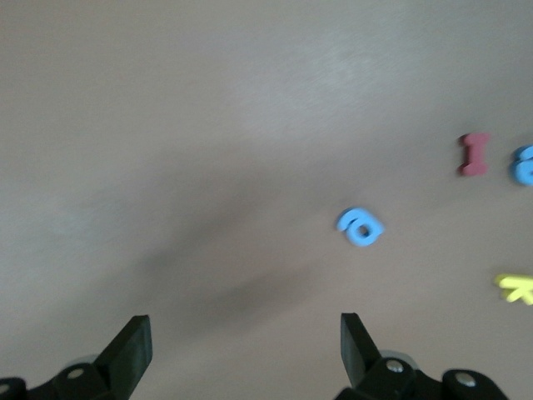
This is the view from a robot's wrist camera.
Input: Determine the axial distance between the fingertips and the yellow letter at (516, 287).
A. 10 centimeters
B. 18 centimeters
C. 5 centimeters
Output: A
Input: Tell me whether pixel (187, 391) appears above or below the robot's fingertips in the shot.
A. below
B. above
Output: A
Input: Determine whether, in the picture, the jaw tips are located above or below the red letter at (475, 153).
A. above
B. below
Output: B
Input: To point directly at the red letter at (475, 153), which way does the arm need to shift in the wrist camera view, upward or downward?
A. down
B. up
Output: B
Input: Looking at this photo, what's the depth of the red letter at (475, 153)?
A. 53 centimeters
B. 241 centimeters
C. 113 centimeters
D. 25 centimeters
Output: D
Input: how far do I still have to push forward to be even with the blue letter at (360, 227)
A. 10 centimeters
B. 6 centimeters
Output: A
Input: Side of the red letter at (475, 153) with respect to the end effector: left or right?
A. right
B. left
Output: A
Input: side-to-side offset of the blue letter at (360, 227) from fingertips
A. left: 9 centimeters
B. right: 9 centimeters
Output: B
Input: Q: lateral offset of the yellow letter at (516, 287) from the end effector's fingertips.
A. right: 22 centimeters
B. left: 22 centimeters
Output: A
